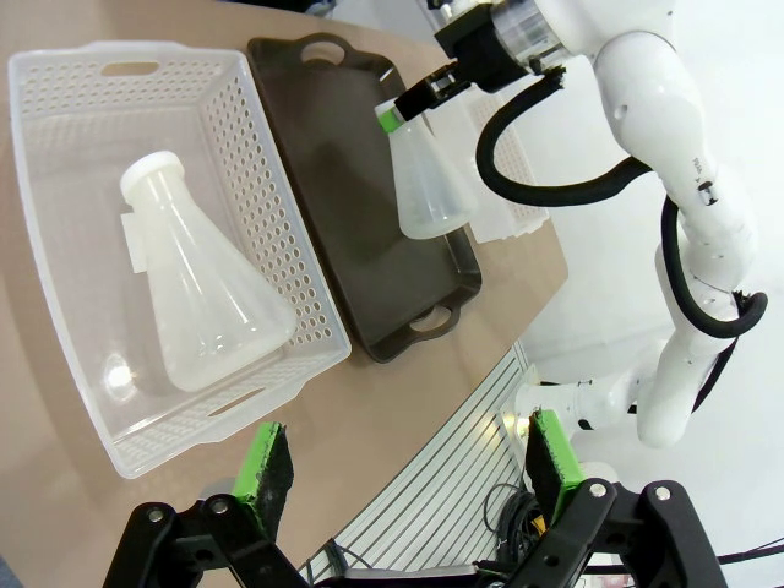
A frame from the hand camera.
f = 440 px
If the photo were mistakenly rotated 180 degrees and then flipped top-to-bottom, which side of centre would the glossy perforated white plastic basket at [96, 107] be on, right or left?
Answer: Right
Would the gripper need to open less wide for the frosted translucent plastic conical flask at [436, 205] than for the glossy perforated white plastic basket at [96, 107]?
Answer: Yes
If you removed whichever of the frosted translucent plastic conical flask or the white cap at [159, 159] is further left in the image, which would remain?
Answer: The frosted translucent plastic conical flask
If the glossy perforated white plastic basket at [96, 107] and the frosted translucent plastic conical flask were moved into a crowded drawer, which would need the larger clear patch, the glossy perforated white plastic basket at [96, 107] or the frosted translucent plastic conical flask?
Answer: The glossy perforated white plastic basket
To bring the frosted translucent plastic conical flask horizontally closer to the white cap at [159, 159], is moving it rightward in the image the wrong way?
Answer: Yes
Suppose a robot must pull the glossy perforated white plastic basket at [96, 107], not push it, so it lines up with the image centre. Which side of the glossy perforated white plastic basket at [96, 107] should the gripper hold, left or right?
Answer: Right
